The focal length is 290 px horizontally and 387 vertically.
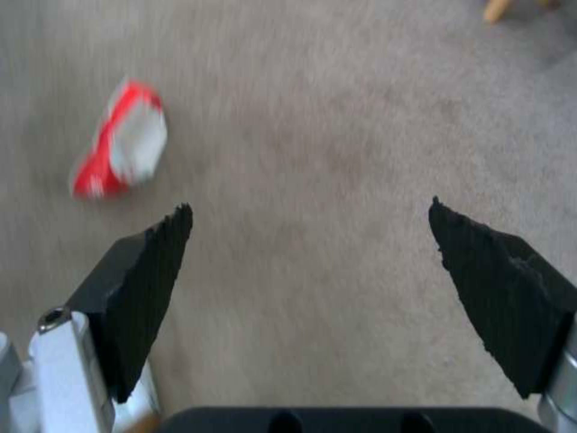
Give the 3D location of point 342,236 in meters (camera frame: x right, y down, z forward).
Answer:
(0.085, 0.024, 0.464)

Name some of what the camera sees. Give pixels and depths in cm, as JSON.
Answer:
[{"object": "red-white packet", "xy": [120, 142], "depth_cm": 42.0}]

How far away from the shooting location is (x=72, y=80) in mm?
512

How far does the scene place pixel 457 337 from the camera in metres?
0.43

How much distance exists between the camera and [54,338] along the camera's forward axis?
6.2 centimetres

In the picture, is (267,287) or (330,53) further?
(330,53)

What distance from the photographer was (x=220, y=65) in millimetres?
551

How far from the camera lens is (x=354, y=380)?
1.311ft

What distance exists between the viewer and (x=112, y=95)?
0.51 m

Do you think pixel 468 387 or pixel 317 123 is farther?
pixel 317 123

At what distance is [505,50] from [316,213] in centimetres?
53.0

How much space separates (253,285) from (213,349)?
8.4 centimetres

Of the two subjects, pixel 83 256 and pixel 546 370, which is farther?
pixel 83 256

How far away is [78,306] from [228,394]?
35.0 centimetres

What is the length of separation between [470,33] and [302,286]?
0.58 meters

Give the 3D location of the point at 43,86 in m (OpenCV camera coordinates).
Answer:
(-0.425, -0.167, 0.503)

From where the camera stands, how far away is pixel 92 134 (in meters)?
0.48

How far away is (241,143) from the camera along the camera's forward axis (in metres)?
0.50
